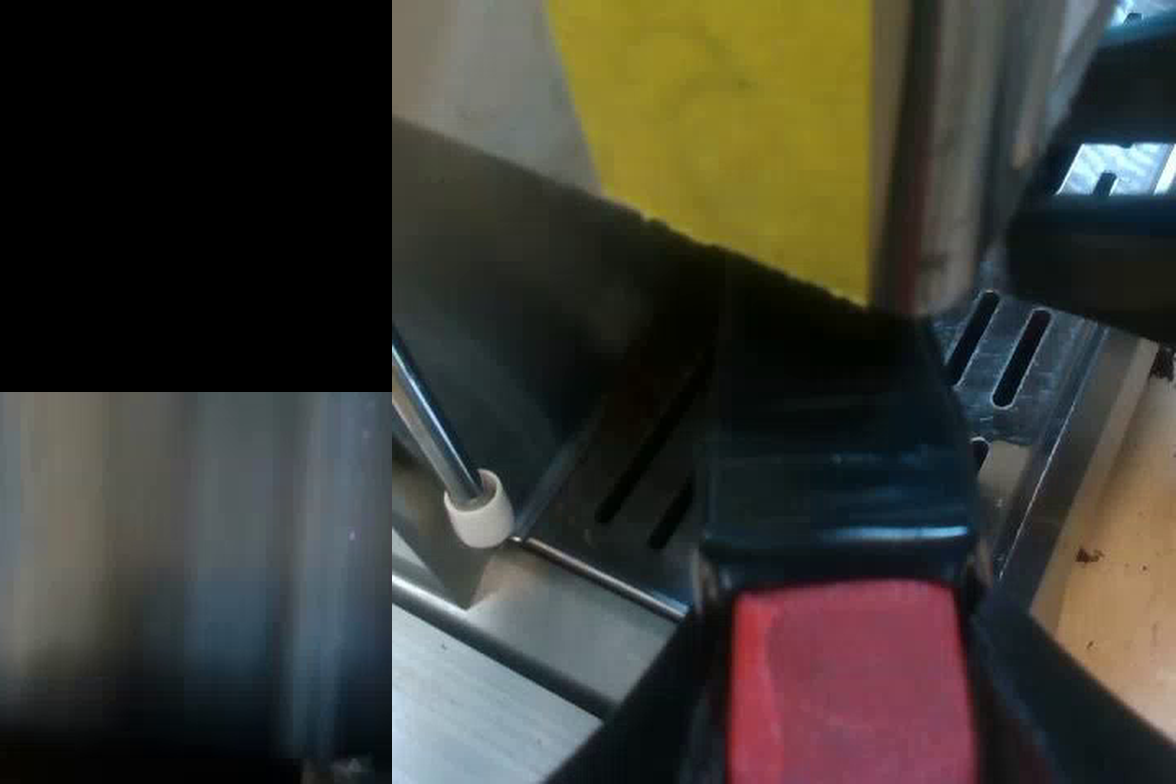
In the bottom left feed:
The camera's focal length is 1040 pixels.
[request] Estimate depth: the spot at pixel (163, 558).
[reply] 22.0 cm
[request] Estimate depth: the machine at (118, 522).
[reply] 21.6 cm
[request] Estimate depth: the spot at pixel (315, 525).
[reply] 21.6 cm
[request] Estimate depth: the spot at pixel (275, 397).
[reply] 20.4 cm
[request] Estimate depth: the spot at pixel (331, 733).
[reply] 24.0 cm
